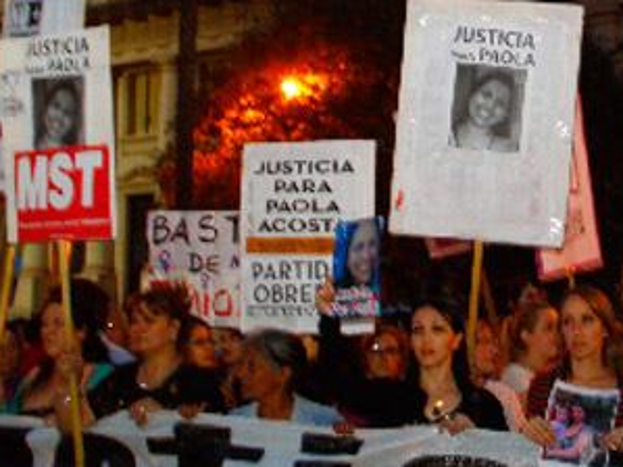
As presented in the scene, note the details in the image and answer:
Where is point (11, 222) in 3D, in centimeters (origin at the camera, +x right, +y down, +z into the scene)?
(-137, -6, 678)

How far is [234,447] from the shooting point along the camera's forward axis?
5.39m

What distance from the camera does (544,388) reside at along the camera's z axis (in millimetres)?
5297

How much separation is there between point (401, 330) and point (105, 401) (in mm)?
1327

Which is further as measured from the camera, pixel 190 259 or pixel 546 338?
pixel 190 259

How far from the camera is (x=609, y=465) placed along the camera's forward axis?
460cm

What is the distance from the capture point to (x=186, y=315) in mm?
6406

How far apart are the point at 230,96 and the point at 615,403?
879 inches

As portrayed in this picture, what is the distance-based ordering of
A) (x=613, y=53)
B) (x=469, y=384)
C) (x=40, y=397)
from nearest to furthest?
(x=469, y=384), (x=40, y=397), (x=613, y=53)

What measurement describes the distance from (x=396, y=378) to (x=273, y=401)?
1.84ft

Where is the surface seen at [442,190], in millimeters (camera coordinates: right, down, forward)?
(627, -204, 6696)

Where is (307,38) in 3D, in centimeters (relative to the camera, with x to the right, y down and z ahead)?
(-7, -351, 2539)

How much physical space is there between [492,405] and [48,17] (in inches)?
134

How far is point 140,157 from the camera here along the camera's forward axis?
36.5 m

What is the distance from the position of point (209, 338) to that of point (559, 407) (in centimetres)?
326

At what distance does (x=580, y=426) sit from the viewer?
4.78 meters

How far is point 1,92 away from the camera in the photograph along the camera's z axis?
680 cm

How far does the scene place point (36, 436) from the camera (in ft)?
19.5

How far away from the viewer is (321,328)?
769 cm

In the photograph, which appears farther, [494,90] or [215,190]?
[215,190]

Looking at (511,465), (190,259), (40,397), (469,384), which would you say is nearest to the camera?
(511,465)

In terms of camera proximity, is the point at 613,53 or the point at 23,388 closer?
the point at 23,388

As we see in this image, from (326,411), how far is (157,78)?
3138 cm
